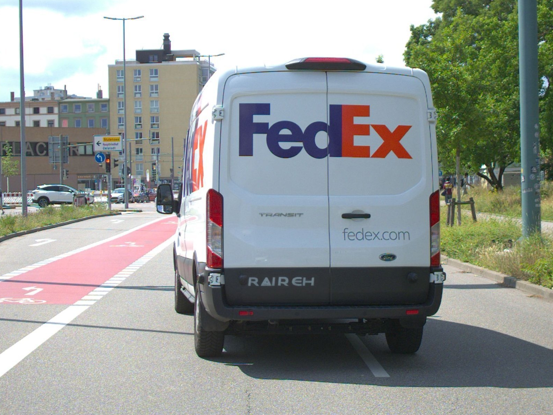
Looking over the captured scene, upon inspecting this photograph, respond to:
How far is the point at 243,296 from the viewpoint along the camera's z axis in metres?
9.27

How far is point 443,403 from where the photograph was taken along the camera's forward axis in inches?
335

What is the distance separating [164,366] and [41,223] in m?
32.5

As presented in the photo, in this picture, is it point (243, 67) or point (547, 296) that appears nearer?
point (243, 67)

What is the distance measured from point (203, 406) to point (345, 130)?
246 centimetres

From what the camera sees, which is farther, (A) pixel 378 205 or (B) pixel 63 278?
(B) pixel 63 278

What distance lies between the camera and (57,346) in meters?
11.2

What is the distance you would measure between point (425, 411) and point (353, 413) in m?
0.49

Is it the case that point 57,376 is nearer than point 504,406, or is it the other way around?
point 504,406

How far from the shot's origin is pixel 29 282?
18.8 meters

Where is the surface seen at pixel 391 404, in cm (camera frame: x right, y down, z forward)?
(82, 139, 851)

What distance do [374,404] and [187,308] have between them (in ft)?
18.4

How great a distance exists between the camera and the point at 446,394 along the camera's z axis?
8.81m

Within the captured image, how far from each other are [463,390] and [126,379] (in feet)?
8.67

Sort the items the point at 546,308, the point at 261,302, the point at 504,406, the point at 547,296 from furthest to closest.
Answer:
1. the point at 547,296
2. the point at 546,308
3. the point at 261,302
4. the point at 504,406

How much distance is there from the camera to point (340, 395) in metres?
8.87

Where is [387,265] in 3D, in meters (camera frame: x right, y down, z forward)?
(0.87, 0.45, 9.36)

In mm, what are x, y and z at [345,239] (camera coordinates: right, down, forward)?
(541, 245, 9313)

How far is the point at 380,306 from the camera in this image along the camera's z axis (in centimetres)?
938

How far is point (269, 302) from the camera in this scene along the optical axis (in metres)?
9.24

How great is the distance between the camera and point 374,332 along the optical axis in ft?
34.2

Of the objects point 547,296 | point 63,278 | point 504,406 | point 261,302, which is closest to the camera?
point 504,406

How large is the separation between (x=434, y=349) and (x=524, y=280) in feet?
27.8
